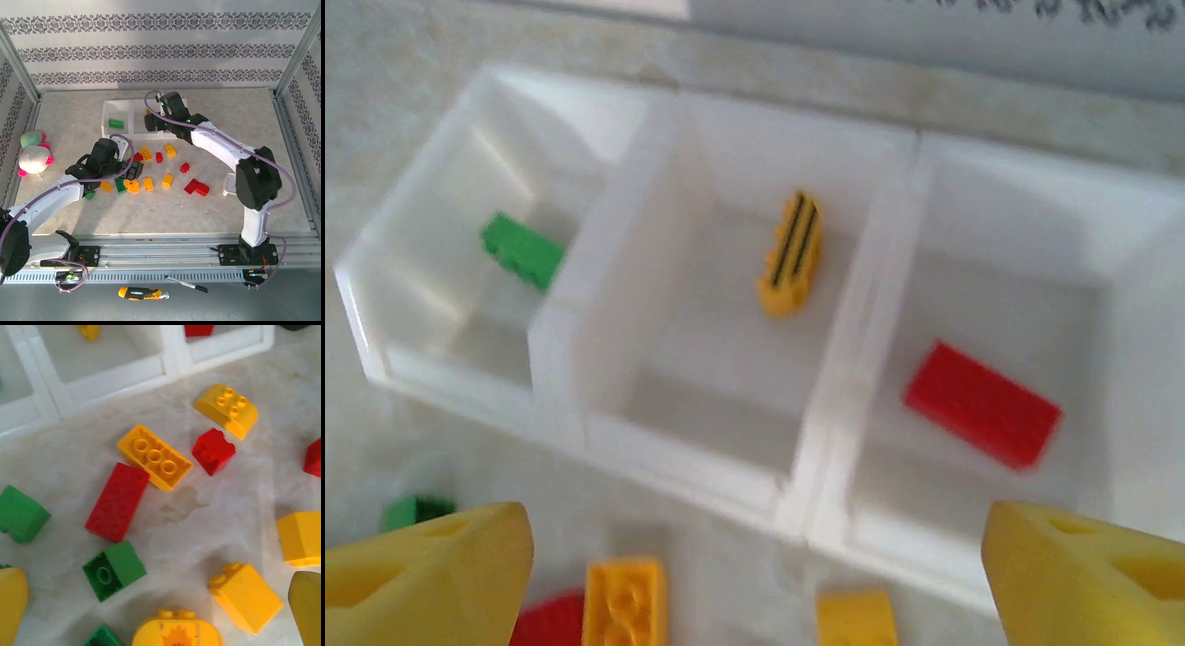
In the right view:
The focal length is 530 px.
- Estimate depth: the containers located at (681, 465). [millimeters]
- ~227 millimeters
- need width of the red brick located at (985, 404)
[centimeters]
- ~3.4 centimeters
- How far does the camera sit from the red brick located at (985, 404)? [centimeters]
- ~23.8 centimeters
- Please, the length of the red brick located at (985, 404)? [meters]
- ~0.062 meters
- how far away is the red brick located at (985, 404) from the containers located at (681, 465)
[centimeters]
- ~13.8 centimeters
